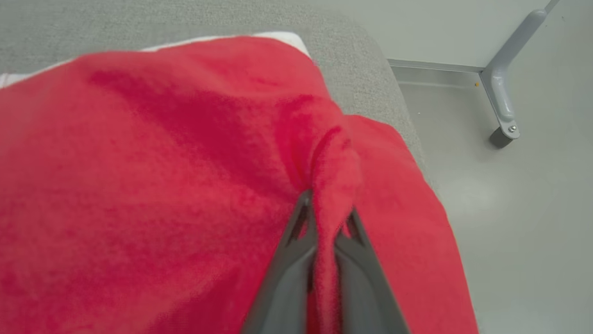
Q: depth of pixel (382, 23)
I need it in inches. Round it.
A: 26
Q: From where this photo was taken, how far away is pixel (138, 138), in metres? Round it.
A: 0.12
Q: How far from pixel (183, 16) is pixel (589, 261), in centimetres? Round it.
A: 80
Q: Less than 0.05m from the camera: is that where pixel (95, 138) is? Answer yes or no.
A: No.
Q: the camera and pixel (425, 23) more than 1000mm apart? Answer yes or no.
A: No.
